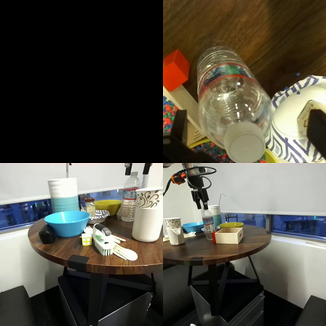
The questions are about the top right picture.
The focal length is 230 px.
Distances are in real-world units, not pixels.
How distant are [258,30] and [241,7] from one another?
4.0 centimetres

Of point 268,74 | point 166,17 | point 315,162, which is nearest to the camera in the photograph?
point 166,17

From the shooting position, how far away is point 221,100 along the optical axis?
18.8 centimetres

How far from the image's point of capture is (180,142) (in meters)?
0.111

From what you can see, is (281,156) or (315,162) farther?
(315,162)

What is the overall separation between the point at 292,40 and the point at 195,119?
0.580 feet

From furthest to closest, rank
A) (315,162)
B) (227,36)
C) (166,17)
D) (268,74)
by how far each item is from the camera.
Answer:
(315,162) → (268,74) → (227,36) → (166,17)

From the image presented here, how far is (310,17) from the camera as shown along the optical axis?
0.339m

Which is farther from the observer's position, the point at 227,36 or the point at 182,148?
the point at 227,36

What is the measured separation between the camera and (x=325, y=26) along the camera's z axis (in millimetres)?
348

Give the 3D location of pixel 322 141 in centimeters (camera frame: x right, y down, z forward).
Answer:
(4.7, 3.7, 15.1)

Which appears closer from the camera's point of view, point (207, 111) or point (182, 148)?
point (182, 148)

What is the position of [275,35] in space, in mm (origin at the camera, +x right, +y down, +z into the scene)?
(41, -65, 340)

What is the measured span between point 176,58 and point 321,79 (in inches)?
7.69

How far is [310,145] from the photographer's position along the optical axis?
40.2cm

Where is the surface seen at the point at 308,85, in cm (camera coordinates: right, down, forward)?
(8.4, 0.5, 33.2)

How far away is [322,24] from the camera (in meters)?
0.346

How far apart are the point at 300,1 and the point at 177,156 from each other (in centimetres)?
28.8

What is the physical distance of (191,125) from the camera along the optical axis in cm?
33.0

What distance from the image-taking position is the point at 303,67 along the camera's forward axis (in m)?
0.369

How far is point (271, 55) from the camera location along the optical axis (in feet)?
1.154

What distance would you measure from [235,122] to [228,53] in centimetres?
13.4
